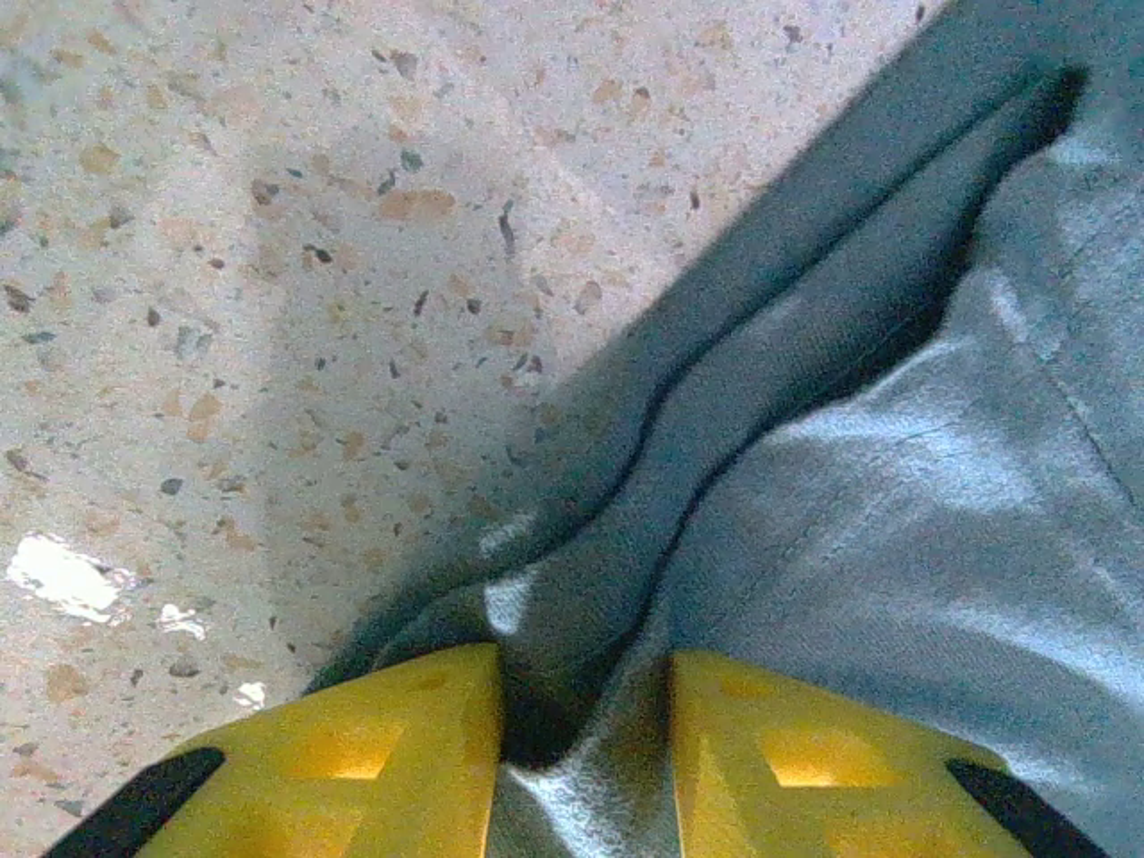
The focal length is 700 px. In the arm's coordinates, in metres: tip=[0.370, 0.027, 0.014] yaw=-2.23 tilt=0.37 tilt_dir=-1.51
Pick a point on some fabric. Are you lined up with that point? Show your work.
Fabric: pixel (860, 478)
Spot straight below the gripper: (581, 683)
Gap right in the image ≈ 0.040 m
Gap up in the image ≈ 0.026 m
Image right, in the arm's axes = (cos(yaw), sin(yaw)) = (cos(-2.23), sin(-2.23)) = (-0.612, -0.790)
Image up, in the arm's axes = (-sin(yaw), cos(yaw)) = (0.790, -0.612)
Move = gap right * image right + gap up * image up = 0.040 * (-0.612, -0.790) + 0.026 * (0.790, -0.612) = (-0.004, -0.048) m
New position = tip + move = (0.370, 0.027) + (-0.004, -0.048) = (0.366, -0.021) m
Distance to move = sqrt((-0.004)^2 + (-0.048)^2) = 0.048 m
Lined up (within 0.02 m)? 0.048 >= 0.02, so no
